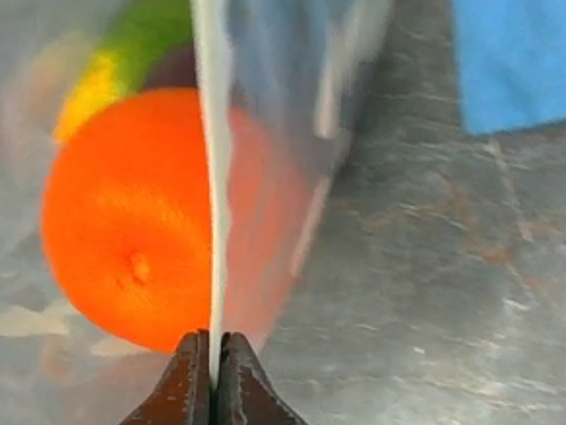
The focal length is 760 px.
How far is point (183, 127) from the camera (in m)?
0.193
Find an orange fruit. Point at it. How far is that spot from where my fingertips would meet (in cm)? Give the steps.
Where the fingertips would meet: pixel (215, 342), depth: about 14.9 cm
Orange fruit: pixel (128, 214), depth: about 19.0 cm
Ahead = object depth - fingertip depth = 19.0 - 14.9 = 4.1 cm
Right of the fingertips: about -2.2 cm
Down from the fingertips: about -2.7 cm
Distance = sqrt(ahead^2 + right^2 + down^2) = sqrt(4.1^2 + (-2.2)^2 + (-2.7)^2) = 5.4 cm
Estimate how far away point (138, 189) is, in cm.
18.8
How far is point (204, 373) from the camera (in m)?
0.120
